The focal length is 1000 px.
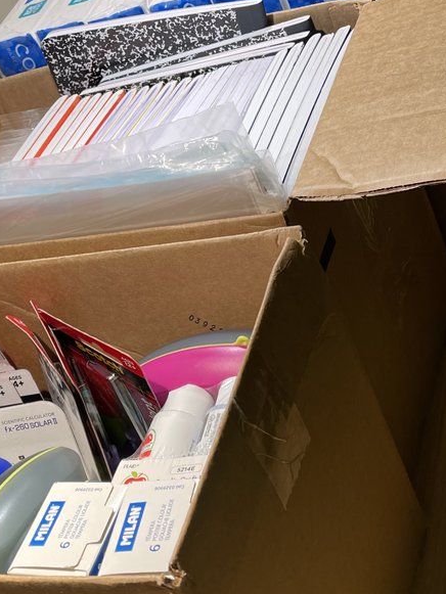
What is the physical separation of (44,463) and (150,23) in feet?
1.92

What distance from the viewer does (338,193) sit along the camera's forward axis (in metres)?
0.78

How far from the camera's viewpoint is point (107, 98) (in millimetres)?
1190

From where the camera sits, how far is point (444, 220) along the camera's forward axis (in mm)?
1230

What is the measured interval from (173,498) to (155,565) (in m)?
0.06

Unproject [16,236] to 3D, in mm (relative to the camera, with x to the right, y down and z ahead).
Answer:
(-209, -61, 1011)

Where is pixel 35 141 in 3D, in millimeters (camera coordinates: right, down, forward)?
(-216, -179, 1150)

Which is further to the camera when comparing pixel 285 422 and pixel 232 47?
pixel 232 47

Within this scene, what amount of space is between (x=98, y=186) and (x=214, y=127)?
12 cm

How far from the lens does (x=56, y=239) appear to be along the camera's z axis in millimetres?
962

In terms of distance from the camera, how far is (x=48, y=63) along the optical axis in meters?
1.27

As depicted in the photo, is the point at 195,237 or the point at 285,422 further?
the point at 195,237

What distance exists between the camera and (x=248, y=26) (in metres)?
1.16

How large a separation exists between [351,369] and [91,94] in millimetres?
549

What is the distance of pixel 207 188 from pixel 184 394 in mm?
182

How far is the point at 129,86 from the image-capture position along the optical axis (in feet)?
3.96

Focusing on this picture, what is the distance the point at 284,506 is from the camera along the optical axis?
72 centimetres

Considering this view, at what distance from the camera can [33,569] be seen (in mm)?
676

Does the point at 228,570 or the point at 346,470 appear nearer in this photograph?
the point at 228,570

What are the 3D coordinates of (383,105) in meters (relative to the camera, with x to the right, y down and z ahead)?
(0.13, -0.16, 0.84)

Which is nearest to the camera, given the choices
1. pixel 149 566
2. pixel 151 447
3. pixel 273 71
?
pixel 149 566

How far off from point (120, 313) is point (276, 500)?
0.29 meters

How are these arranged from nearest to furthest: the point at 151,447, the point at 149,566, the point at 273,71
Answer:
1. the point at 149,566
2. the point at 151,447
3. the point at 273,71
